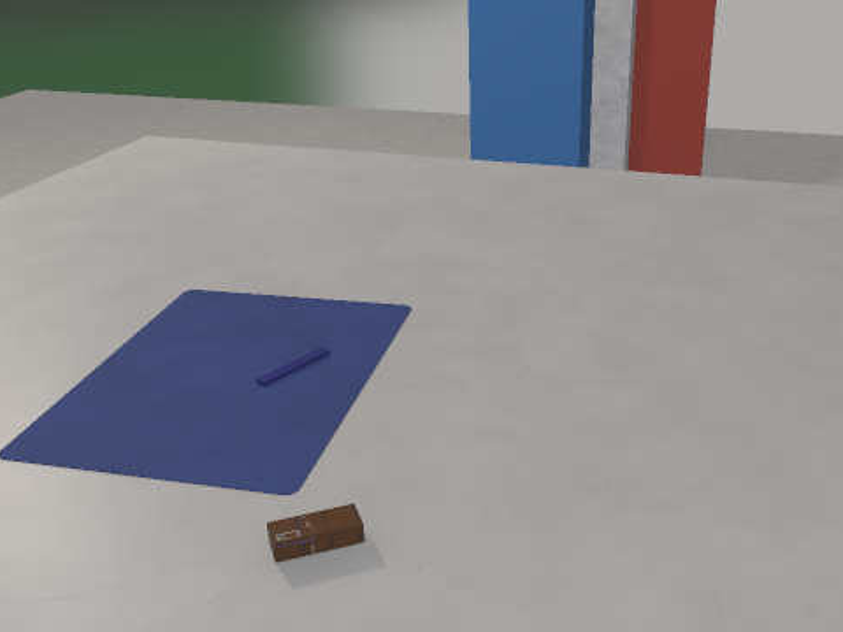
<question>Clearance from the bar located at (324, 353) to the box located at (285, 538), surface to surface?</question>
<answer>181 millimetres</answer>
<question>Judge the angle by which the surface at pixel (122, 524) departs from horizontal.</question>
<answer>0°</answer>
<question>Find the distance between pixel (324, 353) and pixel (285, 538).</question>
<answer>240 millimetres</answer>
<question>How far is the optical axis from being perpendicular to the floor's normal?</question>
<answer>25°</answer>
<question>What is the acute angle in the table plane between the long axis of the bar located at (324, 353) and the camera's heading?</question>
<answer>43°</answer>
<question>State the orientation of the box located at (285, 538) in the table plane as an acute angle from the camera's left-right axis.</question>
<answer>18°</answer>
